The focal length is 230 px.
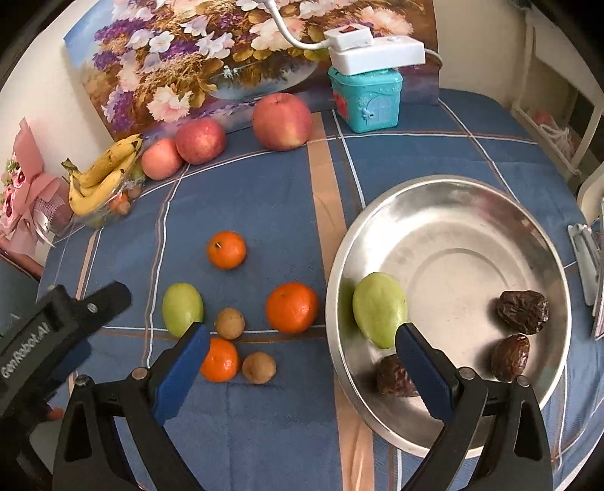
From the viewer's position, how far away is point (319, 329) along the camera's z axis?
0.177 m

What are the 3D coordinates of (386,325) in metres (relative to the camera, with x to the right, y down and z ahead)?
(0.056, 0.043, 0.141)

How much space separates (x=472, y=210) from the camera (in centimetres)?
17.7

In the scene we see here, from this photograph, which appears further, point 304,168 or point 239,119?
point 239,119

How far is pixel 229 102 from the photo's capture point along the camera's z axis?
0.950 feet

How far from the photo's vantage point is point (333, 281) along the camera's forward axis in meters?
0.160

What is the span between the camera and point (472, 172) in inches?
8.16

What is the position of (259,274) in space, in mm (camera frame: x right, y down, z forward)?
(-37, 13, 208)

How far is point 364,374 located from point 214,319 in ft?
0.454

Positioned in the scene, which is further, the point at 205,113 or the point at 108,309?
the point at 205,113

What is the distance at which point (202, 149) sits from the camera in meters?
0.278

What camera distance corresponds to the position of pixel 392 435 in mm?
105

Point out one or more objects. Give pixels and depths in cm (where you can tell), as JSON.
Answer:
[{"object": "steel bowl", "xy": [529, 234]}, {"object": "flower painting", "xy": [211, 49]}, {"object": "green fruit", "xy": [379, 308], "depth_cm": 14.4}, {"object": "pink bouquet", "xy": [22, 188]}, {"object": "teal box", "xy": [364, 98], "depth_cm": 21.9}]

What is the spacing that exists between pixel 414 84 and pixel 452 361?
1.240 ft

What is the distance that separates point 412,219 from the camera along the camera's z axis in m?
0.190

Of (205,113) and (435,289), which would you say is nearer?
(435,289)

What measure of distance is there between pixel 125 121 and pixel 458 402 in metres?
0.523

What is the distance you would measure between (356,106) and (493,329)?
0.915ft
